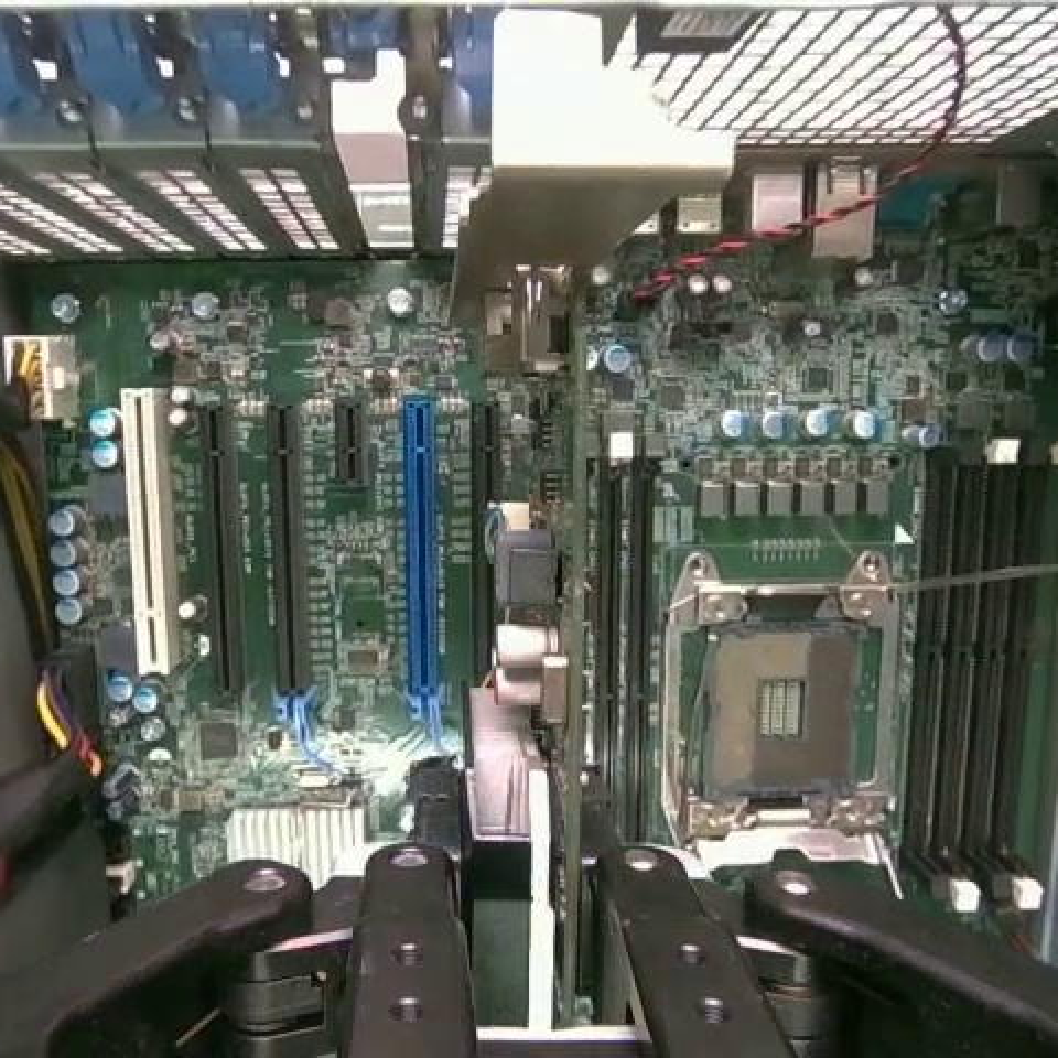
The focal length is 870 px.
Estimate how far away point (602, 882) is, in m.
0.11
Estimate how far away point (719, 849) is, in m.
0.28
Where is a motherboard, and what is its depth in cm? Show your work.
Location: (314, 490)
Edges: (59, 609), (1052, 533)
Apparent span = √((1052 - 59)² + (609 - 533)²) = 996 px
Physical span ≈ 31.6 cm
Distance from the camera = focal length · physical span / apparent span = 870 · 31.6 / 996 = 27.6 cm
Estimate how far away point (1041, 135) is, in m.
0.21
